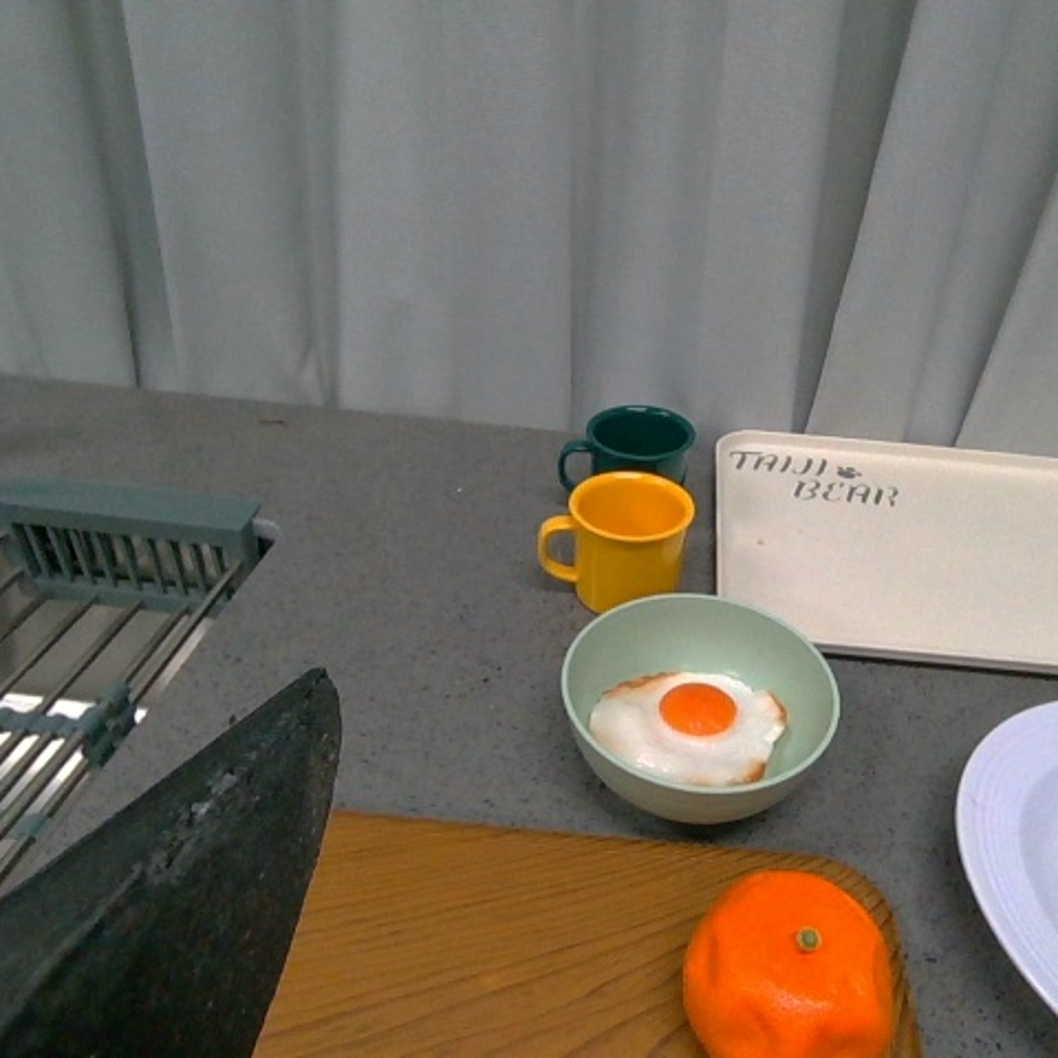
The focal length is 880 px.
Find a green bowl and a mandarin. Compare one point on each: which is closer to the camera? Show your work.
Green bowl: at (699, 807), depth ≈ 38.0 cm
Mandarin: at (790, 970), depth ≈ 29.4 cm
Compare the depths: 29.4 < 38.0
Answer: mandarin
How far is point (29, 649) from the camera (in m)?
0.604
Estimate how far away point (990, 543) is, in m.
0.647
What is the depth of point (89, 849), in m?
0.069
